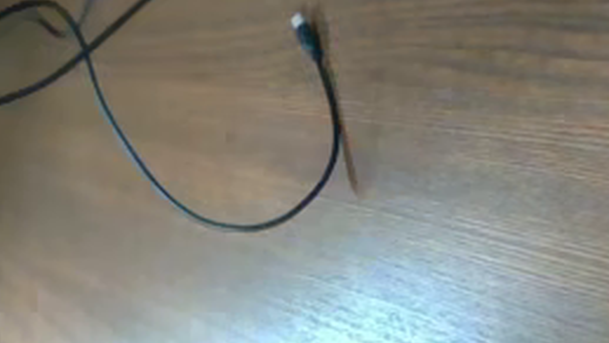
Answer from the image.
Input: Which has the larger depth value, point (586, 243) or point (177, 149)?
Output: Point (177, 149).
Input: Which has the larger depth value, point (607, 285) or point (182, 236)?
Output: Point (182, 236).
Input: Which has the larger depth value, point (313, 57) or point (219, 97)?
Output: Point (219, 97).
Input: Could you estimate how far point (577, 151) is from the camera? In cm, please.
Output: 29.7 cm.
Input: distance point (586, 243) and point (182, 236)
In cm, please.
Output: 30.9 cm.
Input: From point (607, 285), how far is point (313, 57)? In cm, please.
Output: 19.8 cm.
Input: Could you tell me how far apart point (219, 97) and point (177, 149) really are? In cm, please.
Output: 6.5 cm.
